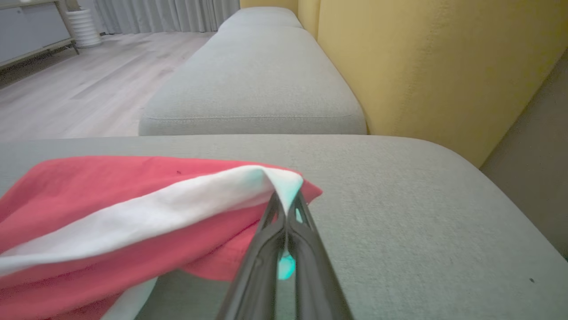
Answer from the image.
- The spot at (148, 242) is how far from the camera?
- 105 millimeters
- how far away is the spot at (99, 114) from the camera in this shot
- 1205 millimeters
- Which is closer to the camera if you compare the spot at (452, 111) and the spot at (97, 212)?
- the spot at (97, 212)
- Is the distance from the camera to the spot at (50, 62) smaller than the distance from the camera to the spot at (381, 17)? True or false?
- false
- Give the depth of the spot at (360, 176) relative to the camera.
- 280 millimeters
